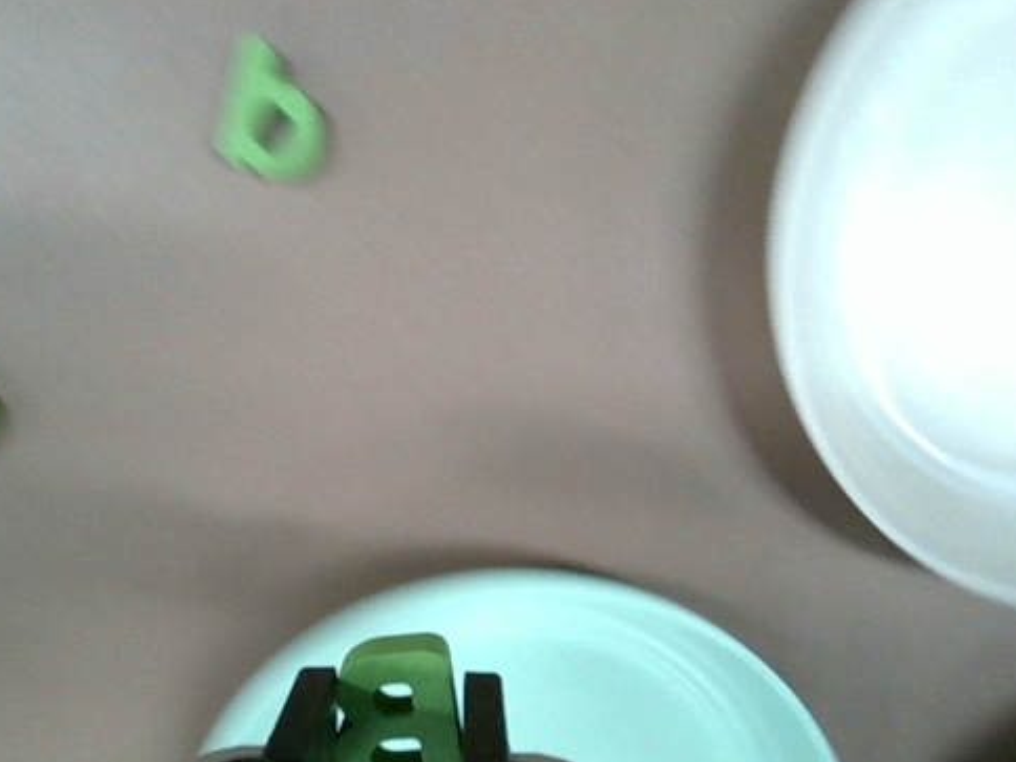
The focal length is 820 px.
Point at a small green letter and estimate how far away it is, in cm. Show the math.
Location: (255, 143)
Edges: (230, 99), (324, 122)
Size in pixels = sqrt((324 - 230)^2 + (122 - 99)^2) = 97 px
Real size: about 2.6 cm
Distance = focal length * real size / size in pixels = 820 * 2.6 / 97 = 22.0 cm
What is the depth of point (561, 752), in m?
0.246
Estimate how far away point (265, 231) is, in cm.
22.4
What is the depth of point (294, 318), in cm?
22.9
